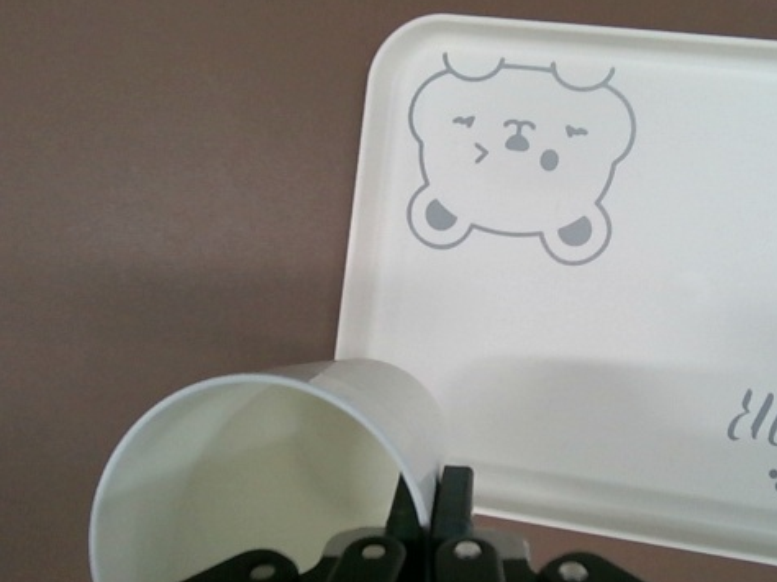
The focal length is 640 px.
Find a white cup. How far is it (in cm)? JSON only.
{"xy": [286, 458], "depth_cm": 21.4}
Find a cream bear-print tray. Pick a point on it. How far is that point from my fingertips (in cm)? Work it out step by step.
Where the fingertips would meet: at (435, 525), depth ≈ 16.4 cm
Cream bear-print tray: at (679, 271), depth ≈ 28.2 cm
Forward = object depth - fingertip depth = 28.2 - 16.4 = 11.8 cm
Right of the fingertips ≈ 10.1 cm
Down from the fingertips ≈ -6.9 cm
Distance = √(forward² + right² + down²) = √(11.8² + 10.1² + (-6.9)²) = 17.0 cm
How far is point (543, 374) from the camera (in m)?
0.290
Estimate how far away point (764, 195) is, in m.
0.276
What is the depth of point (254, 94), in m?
0.310
